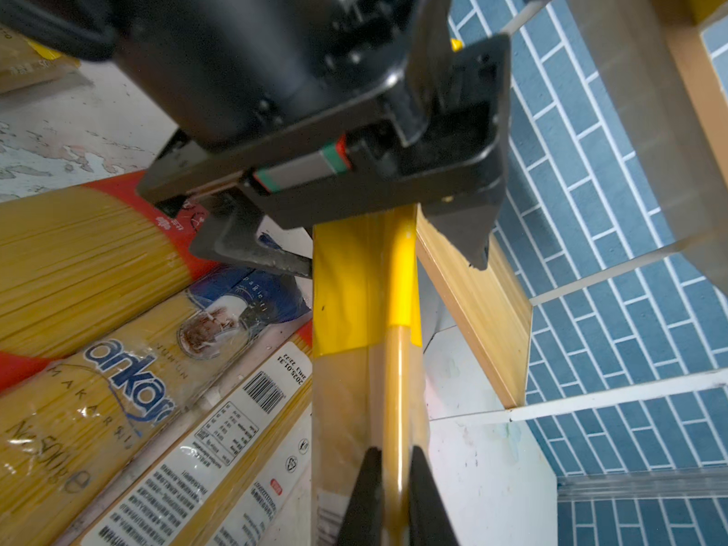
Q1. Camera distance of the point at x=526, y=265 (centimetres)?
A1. About 59 cm.

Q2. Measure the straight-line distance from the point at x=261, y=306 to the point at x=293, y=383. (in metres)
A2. About 0.07 m.

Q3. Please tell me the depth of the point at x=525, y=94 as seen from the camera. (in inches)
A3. About 21 in.

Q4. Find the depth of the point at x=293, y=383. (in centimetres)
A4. About 27 cm.

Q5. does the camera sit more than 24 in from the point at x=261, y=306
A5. No.

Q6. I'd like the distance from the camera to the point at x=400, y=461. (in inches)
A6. About 3 in.

